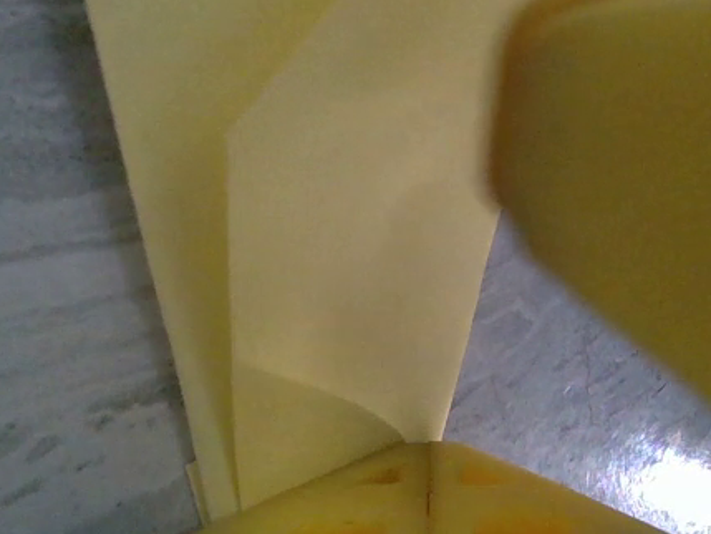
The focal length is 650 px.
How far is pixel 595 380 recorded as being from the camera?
0.419ft

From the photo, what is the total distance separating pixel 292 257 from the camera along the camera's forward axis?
72 millimetres

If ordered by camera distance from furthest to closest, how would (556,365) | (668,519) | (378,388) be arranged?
(668,519)
(556,365)
(378,388)

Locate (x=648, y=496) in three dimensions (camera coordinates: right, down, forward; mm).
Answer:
(74, 58, 160)

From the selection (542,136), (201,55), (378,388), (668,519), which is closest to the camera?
(542,136)

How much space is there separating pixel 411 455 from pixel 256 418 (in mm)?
23

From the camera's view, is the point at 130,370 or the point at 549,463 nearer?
the point at 130,370

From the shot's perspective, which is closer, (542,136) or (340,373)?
(542,136)

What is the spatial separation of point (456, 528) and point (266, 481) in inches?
0.89

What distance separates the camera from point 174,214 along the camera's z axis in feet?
0.208

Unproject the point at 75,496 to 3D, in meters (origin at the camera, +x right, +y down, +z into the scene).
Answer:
(-0.026, 0.022, 0.065)

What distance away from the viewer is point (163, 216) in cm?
6.3

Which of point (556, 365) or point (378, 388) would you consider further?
point (556, 365)

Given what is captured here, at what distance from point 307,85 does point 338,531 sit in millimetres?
48

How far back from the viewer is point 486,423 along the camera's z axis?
0.349ft

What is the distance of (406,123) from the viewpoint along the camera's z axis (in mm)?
78

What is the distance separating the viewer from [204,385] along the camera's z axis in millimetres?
69

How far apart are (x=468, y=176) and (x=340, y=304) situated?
2.6cm

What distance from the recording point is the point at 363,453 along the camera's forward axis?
0.283 ft

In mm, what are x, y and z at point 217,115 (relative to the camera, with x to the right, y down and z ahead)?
(-13, -15, 63)

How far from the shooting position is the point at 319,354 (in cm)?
7.7
